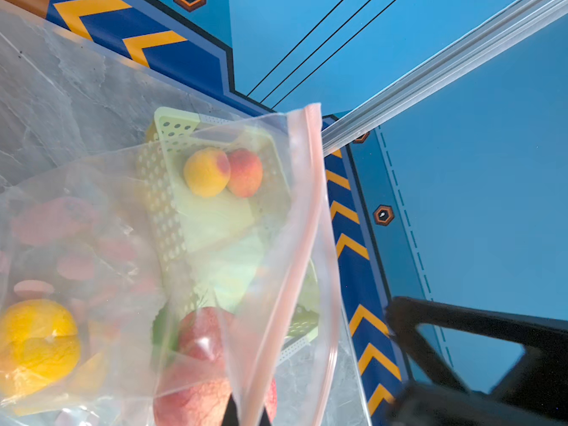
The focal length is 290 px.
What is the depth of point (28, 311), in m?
0.242
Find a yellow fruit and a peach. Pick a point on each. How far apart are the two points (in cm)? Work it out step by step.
Yellow fruit: at (34, 354), depth ≈ 23.2 cm
Peach: at (241, 177), depth ≈ 39.0 cm
Difference in the image plane ≈ 23.5 cm
Depth difference = 39.0 - 23.2 = 15.8 cm
Total distance = √(difference in the image plane² + depth difference²) = √(23.5² + 15.8²) = 28.3 cm
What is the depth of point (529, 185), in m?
0.481
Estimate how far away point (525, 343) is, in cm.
12.9
